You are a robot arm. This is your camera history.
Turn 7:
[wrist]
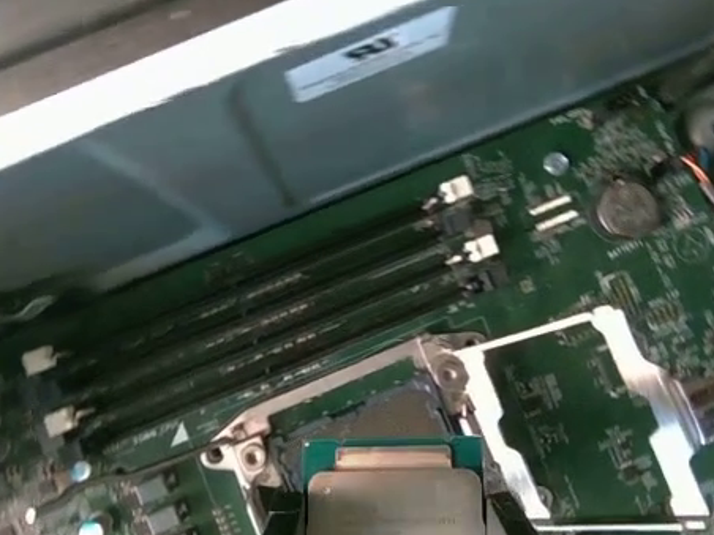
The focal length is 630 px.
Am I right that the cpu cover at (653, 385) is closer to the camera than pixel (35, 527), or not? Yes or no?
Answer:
yes
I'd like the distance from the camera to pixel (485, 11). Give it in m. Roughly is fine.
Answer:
0.11 m
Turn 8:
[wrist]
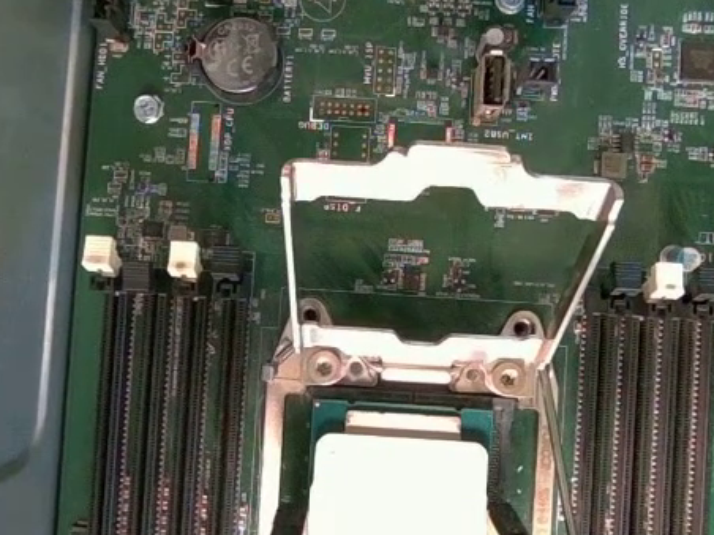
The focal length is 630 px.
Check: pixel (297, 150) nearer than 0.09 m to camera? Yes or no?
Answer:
no
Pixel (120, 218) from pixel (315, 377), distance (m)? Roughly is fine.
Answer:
0.07 m
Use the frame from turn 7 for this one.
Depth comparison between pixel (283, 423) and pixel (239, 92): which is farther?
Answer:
pixel (283, 423)
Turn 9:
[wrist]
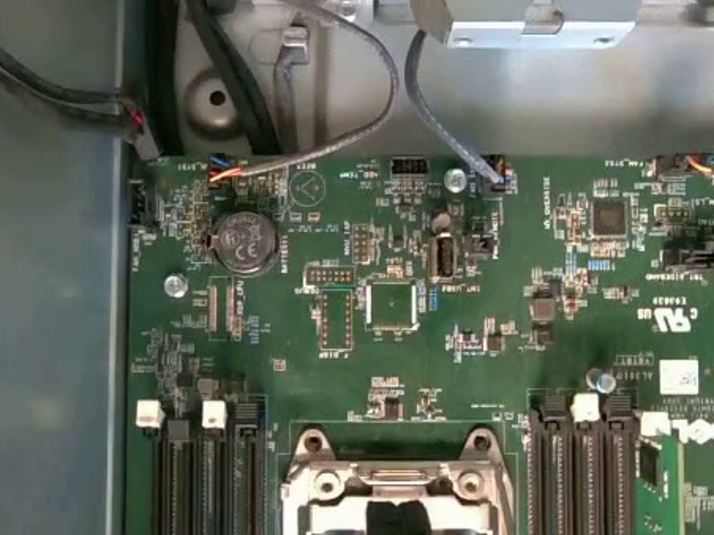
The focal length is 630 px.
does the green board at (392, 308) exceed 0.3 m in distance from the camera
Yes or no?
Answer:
no
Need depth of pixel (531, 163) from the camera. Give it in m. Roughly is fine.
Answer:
0.21 m
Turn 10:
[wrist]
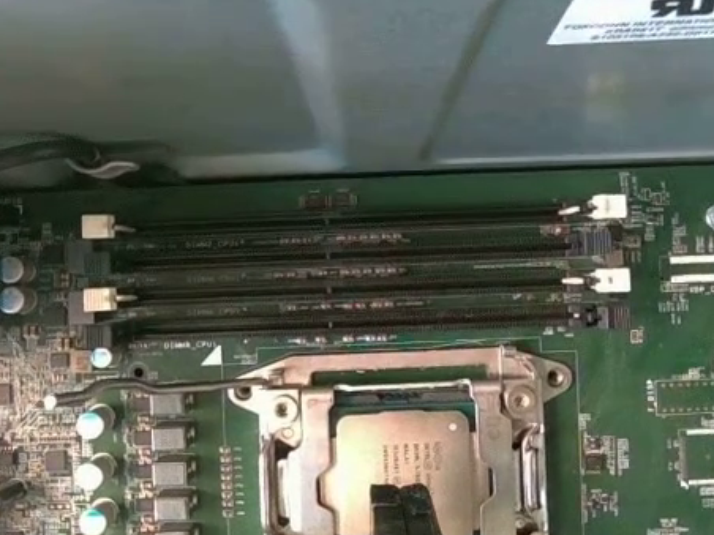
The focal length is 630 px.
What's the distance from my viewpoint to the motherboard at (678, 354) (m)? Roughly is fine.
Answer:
0.19 m
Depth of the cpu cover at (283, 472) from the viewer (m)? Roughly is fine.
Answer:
0.18 m
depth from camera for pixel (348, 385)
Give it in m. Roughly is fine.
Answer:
0.18 m
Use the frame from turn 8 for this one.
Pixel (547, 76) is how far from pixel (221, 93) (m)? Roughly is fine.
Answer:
0.08 m
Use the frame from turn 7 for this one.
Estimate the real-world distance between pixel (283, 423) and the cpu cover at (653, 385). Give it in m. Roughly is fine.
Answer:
0.11 m
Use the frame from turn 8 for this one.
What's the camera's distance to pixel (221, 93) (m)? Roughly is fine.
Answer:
0.16 m
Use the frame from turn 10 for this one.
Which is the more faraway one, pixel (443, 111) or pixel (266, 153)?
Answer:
pixel (266, 153)
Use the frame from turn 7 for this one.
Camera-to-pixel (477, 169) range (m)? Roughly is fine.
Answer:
0.22 m
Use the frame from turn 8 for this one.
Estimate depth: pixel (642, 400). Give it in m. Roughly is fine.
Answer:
0.16 m
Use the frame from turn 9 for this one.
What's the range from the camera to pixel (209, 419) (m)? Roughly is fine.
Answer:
0.19 m
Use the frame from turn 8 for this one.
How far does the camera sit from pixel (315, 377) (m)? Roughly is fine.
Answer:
0.16 m
